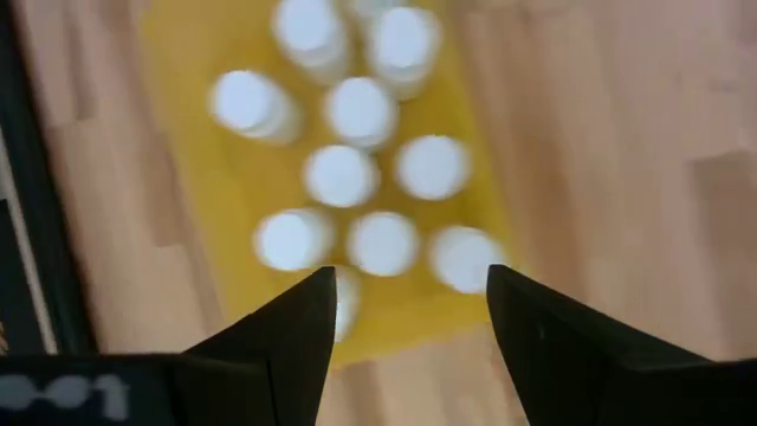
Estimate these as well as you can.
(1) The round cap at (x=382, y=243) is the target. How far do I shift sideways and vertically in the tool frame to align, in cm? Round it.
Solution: left by 1 cm / down by 4 cm
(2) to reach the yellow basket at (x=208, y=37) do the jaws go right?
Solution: no
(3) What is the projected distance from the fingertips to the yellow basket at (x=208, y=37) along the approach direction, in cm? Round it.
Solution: 23 cm
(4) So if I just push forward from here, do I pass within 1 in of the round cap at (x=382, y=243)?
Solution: no
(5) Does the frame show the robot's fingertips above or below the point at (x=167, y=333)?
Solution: above
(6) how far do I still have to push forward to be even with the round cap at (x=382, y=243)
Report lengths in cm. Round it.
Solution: 11 cm
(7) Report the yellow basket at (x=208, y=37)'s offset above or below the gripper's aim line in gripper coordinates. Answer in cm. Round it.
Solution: up by 9 cm
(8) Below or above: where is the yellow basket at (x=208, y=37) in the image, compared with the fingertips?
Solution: above
